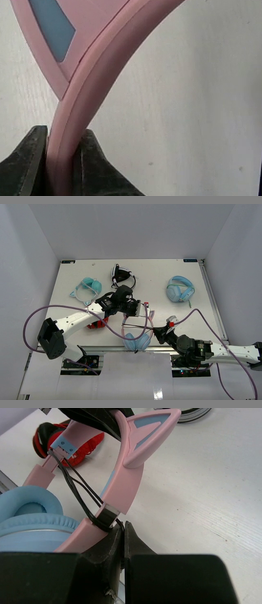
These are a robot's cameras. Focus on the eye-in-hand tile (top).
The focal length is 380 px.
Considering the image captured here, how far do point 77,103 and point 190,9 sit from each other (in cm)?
20.5

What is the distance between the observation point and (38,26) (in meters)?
0.103

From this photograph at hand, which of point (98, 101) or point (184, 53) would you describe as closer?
point (98, 101)

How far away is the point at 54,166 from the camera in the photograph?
4.35 inches

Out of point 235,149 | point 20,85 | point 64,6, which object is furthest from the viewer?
point 20,85

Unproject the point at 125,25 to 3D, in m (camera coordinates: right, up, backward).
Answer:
(-0.002, 0.020, -0.105)

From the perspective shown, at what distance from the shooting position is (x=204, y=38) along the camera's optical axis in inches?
11.48

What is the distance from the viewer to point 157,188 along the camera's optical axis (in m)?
0.300

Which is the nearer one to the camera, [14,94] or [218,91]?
[218,91]

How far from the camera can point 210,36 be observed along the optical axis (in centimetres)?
29.1

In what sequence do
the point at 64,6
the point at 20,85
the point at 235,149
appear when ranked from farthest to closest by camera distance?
1. the point at 20,85
2. the point at 235,149
3. the point at 64,6

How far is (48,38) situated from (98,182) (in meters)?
0.043

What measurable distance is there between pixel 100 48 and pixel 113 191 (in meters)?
0.041

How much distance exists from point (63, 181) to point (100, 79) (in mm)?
32

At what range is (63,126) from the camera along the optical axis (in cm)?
11.0

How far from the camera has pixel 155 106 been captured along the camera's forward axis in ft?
0.984

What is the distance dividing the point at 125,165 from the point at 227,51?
0.383ft

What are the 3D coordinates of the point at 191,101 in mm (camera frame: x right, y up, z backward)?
(45, -3, -294)

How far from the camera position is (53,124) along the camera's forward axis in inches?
4.41

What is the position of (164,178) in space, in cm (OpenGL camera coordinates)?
(2.5, -6.3, -29.9)

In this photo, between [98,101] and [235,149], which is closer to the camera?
[98,101]

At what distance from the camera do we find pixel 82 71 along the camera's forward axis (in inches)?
4.22
